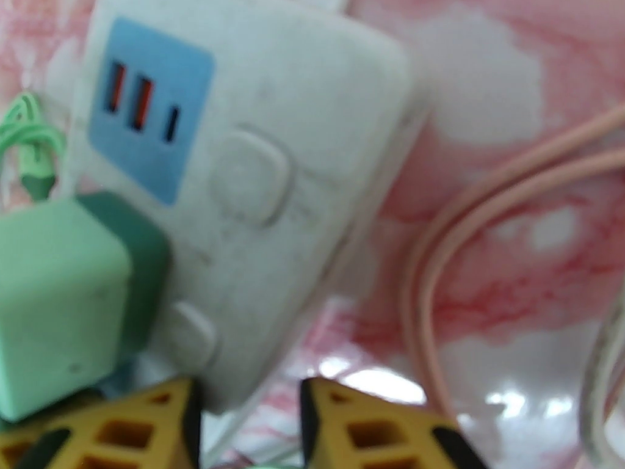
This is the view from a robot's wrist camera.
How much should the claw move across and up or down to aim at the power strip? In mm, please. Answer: left 2, up 65
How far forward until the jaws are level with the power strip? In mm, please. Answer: 9
